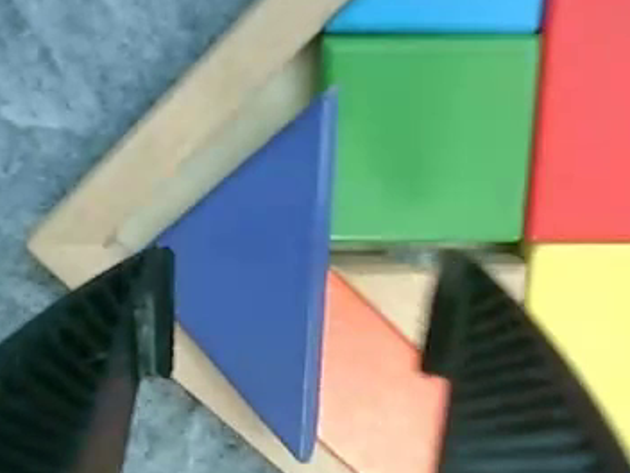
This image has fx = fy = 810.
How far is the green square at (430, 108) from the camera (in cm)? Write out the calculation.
Real size: about 3.5 cm
Opposite edges: (430, 36), (430, 240)
Size in the image = 240 - 36 = 204 px
Depth = focal length * real size / size in the image = 810 * 3.5 / 204 = 13.9 cm
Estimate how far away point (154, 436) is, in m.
0.159
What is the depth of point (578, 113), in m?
0.132
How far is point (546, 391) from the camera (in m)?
0.091
